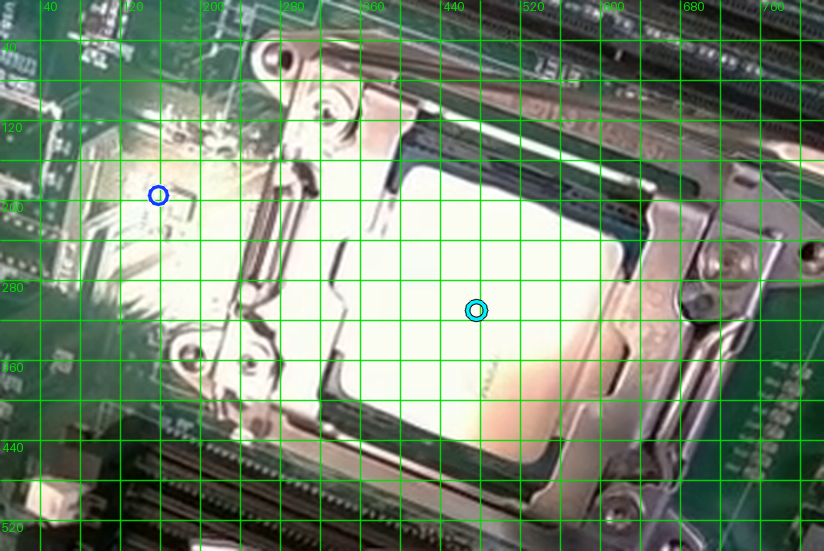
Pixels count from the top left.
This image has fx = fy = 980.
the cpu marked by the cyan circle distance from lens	162mm
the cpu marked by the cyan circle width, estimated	43mm
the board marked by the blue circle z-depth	176mm
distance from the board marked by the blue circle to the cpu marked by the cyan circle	62mm
